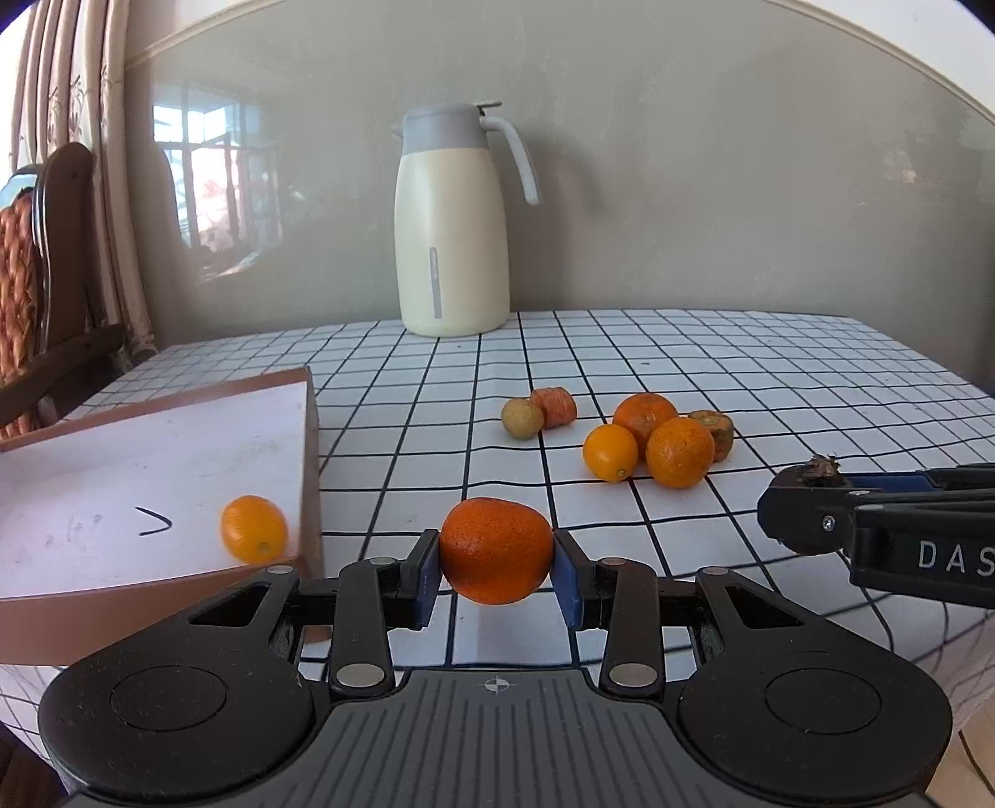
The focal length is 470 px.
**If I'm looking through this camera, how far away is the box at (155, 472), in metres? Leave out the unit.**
0.277

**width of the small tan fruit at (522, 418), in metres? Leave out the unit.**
0.028

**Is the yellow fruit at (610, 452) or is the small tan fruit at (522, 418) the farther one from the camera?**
small tan fruit

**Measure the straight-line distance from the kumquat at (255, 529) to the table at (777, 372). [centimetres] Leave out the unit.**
45.4

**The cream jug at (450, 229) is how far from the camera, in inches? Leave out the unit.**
18.6

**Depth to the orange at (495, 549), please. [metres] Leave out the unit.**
0.132

